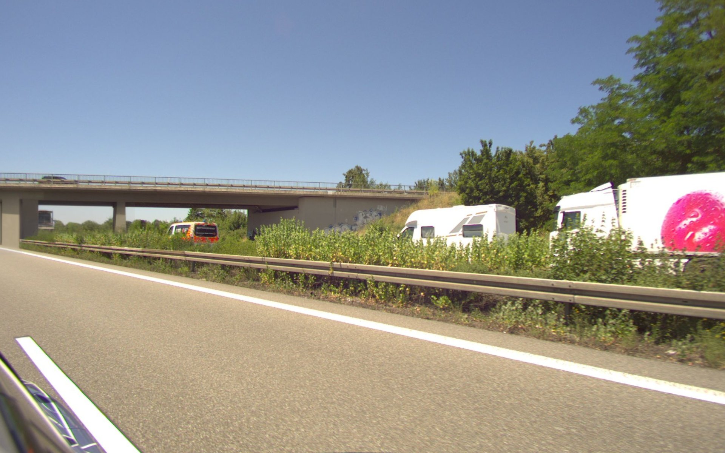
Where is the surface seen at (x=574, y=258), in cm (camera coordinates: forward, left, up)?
(596, -344, -50)

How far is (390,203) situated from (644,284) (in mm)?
39058

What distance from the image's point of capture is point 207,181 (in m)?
40.9

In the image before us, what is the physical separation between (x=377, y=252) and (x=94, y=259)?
17968mm

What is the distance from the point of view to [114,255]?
58.7 feet

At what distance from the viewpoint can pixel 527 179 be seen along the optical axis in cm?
3927

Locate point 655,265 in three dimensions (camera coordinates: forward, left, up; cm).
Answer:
(566, -448, -60)

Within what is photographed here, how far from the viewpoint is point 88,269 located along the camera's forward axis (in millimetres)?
15196

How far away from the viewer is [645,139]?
24.2 metres

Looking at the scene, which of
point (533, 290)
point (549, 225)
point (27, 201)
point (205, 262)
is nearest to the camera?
point (533, 290)

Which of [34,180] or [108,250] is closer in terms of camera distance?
[108,250]

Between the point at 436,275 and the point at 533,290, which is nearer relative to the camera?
the point at 533,290

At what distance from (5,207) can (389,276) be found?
58.0m

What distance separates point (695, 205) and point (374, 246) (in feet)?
43.4

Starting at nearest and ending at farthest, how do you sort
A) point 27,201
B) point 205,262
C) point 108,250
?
point 205,262, point 108,250, point 27,201

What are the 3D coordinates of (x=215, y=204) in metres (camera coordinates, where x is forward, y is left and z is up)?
(42.56, 15.95, 2.27)

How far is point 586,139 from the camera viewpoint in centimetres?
2487

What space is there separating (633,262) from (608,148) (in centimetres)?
2558

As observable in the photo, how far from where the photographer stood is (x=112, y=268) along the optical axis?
15236 mm

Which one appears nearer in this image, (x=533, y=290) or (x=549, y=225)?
(x=533, y=290)

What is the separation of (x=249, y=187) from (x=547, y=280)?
40.4 m

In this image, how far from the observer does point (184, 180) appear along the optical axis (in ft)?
133

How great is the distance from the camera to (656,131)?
74.3 feet
